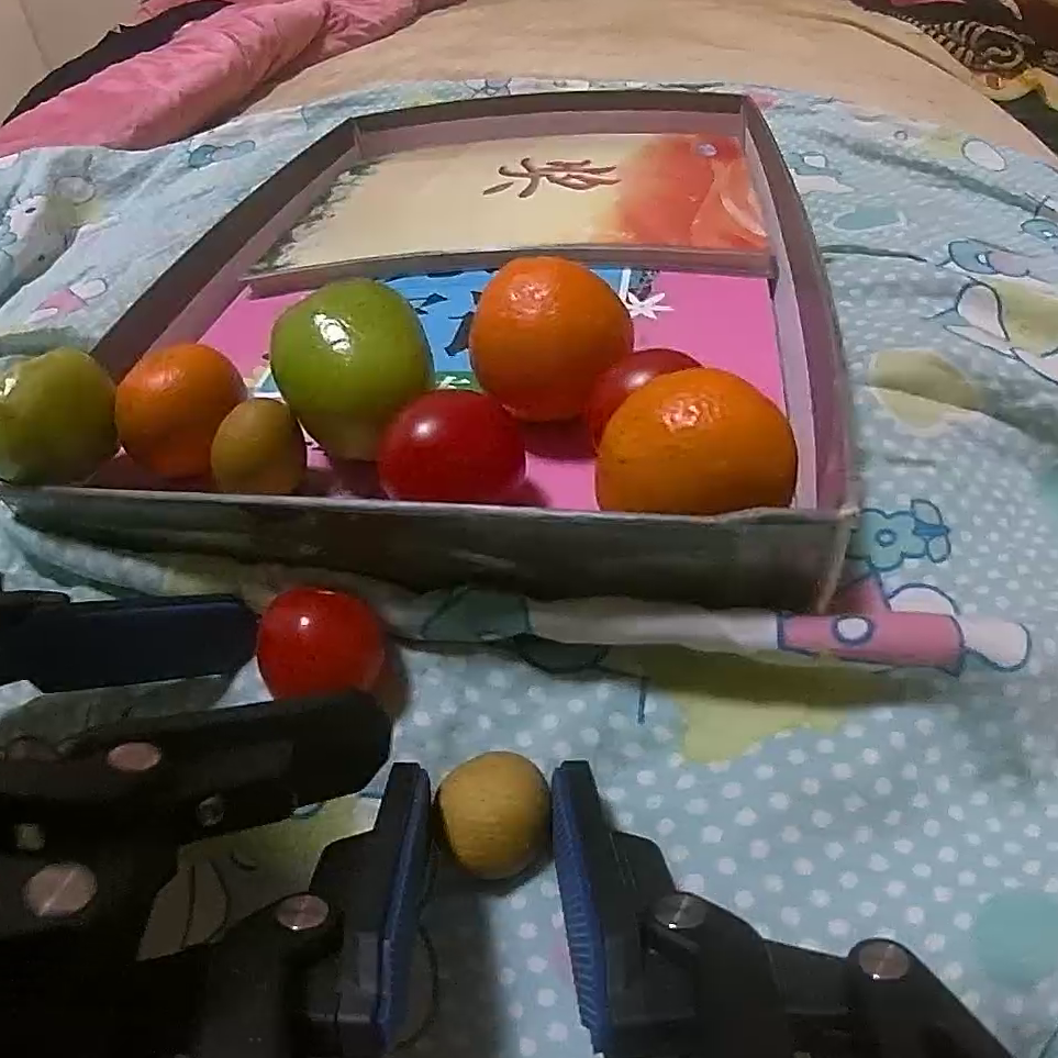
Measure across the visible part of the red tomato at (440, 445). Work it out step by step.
True size ~ 3.0 cm
Edge pixels: (381, 443), (524, 448)
Apparent size = sqrt((524 - 381)**2 + (448 - 443)**2) = 143 px
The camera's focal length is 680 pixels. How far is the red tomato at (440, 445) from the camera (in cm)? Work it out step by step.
Depth = focal length * true size / apparent size = 680 * 3.0 / 143 = 14.3 cm
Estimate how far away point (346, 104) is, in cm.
38.0
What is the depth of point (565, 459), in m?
0.158
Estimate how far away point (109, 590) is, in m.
0.164
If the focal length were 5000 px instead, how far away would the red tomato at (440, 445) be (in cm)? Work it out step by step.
Depth = focal length * true size / apparent size = 5000 * 3.0 / 143 = 104.9 cm
